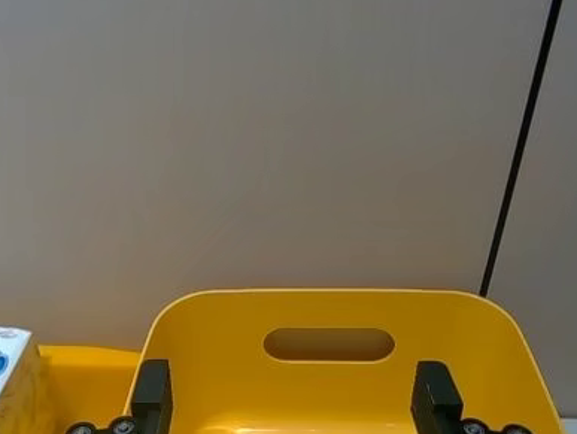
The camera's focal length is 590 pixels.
<question>Work out how far the surface at (61, 297) is from the camera's viewpoint.</question>
<answer>It's roughly 36.6 centimeters from the lens.</answer>
<question>How far off is the surface at (272, 336) from whoever took this picture?</question>
<answer>Roughly 37.0 centimeters.</answer>
<question>What depth would a depth sensor at the camera report for the surface at (510, 214)?</question>
<answer>It's 31.1 centimeters away.</answer>
<question>What's the z-distance of the surface at (297, 55) from the camera?</question>
<answer>Around 26.7 centimeters.</answer>
